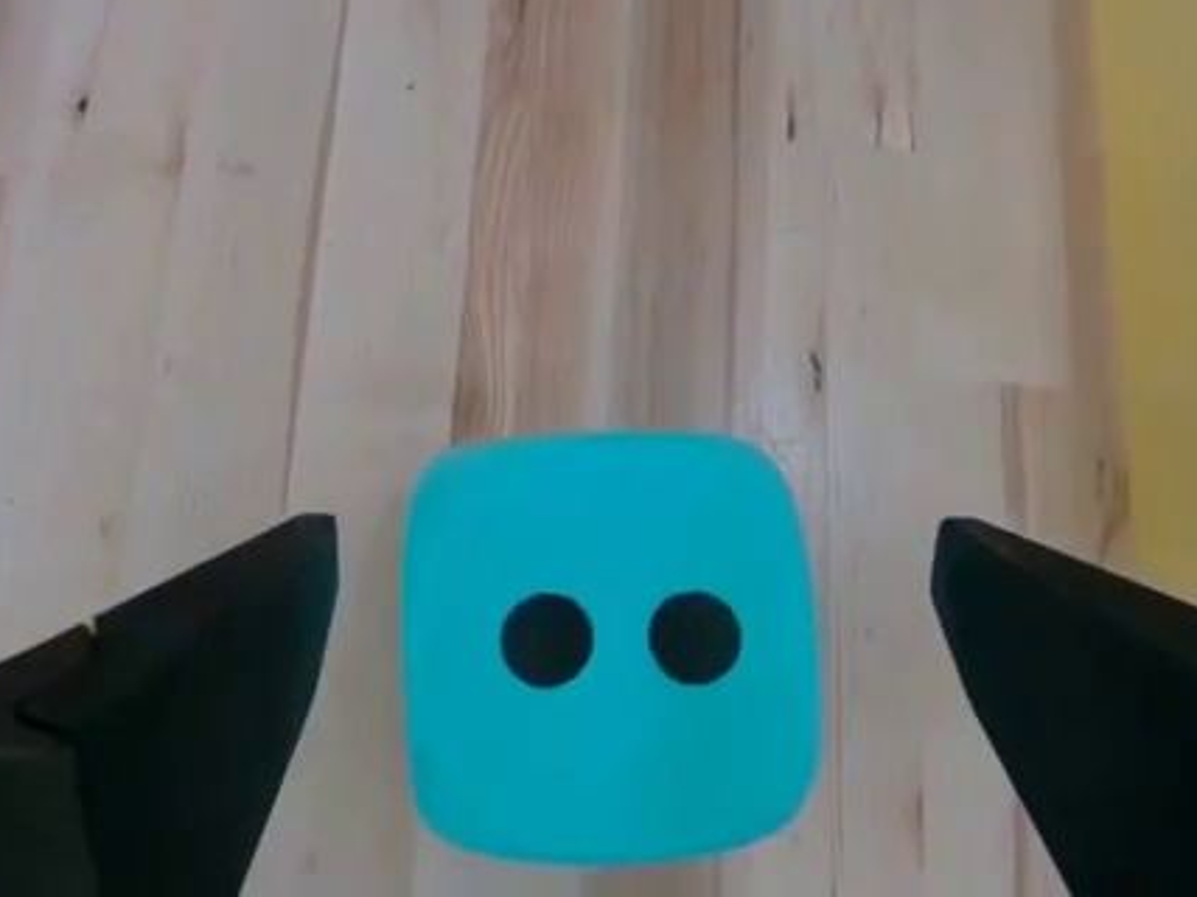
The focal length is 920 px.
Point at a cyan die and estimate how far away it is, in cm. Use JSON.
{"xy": [612, 660], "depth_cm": 16.7}
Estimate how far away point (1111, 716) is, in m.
0.078
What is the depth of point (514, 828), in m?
0.164
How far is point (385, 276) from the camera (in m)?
0.266
